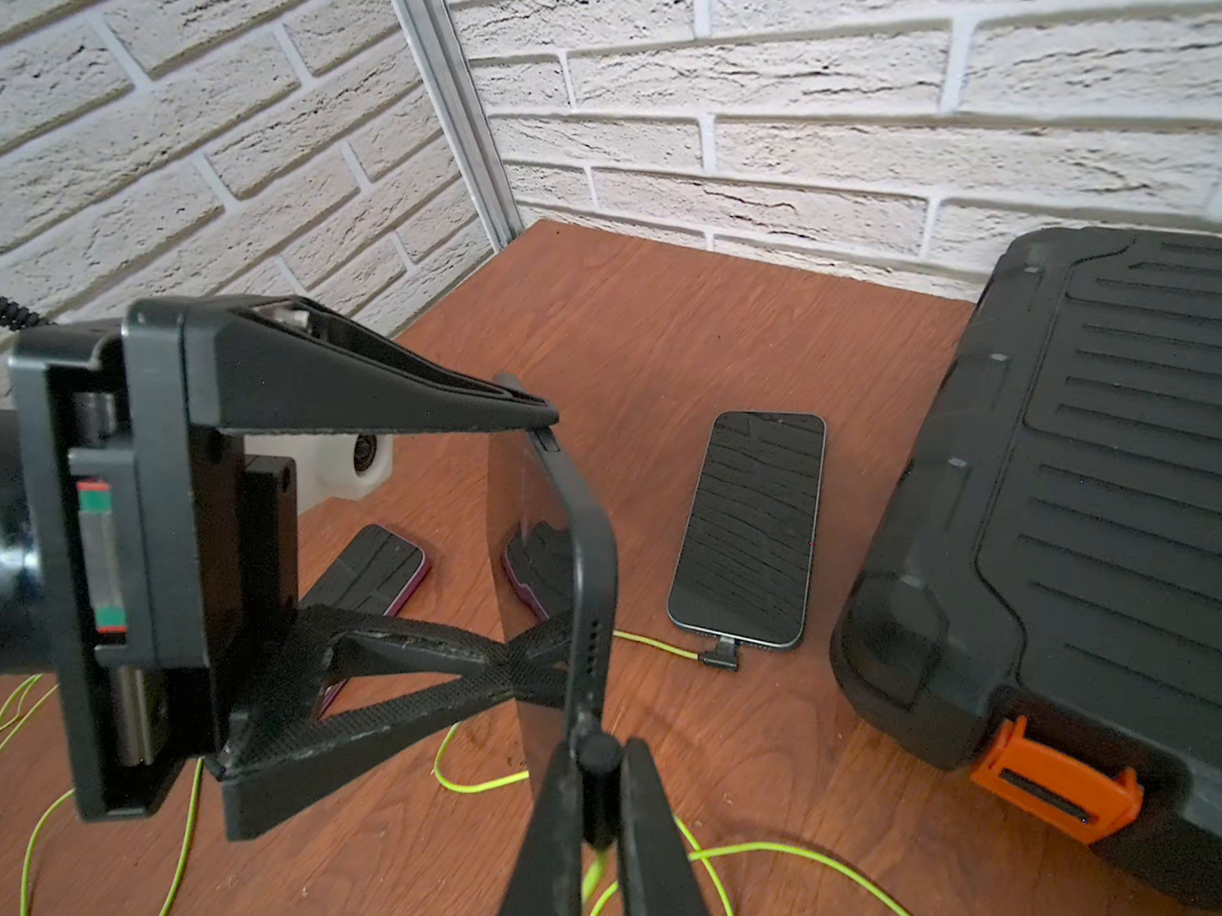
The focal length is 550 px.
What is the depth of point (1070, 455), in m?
0.21
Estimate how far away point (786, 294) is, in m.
0.45
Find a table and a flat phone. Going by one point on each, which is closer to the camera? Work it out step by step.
Table: at (695, 320), depth ≈ 45.8 cm
Flat phone: at (750, 529), depth ≈ 30.7 cm
Compare the depths: 30.7 < 45.8
Closer to the camera: flat phone
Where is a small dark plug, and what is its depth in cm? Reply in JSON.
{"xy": [600, 752], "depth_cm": 8.5}
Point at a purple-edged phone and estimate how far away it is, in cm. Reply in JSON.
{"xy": [374, 576], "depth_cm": 35.9}
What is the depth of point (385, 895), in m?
0.25
